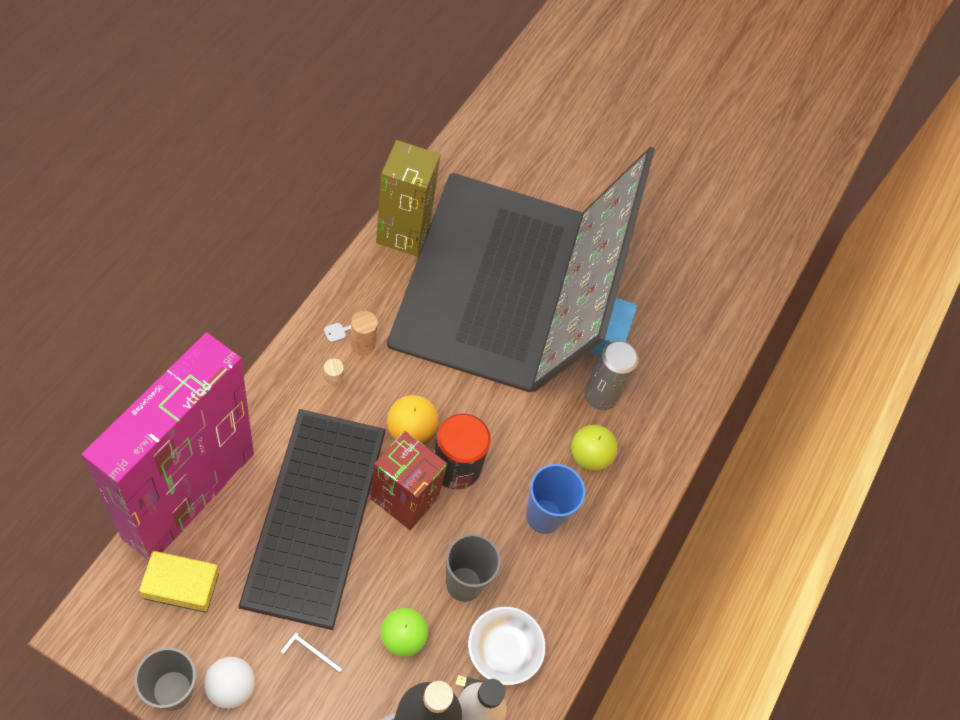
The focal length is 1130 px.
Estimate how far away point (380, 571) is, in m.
1.562
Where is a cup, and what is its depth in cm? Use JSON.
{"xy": [165, 679], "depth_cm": 145.6}
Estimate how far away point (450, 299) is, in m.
1.765
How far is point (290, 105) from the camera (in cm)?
286.8
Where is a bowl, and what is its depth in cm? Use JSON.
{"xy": [506, 645], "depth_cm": 153.2}
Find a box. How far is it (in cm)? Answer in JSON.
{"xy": [407, 480], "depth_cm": 148.7}
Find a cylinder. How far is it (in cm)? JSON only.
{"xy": [363, 332], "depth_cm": 165.4}
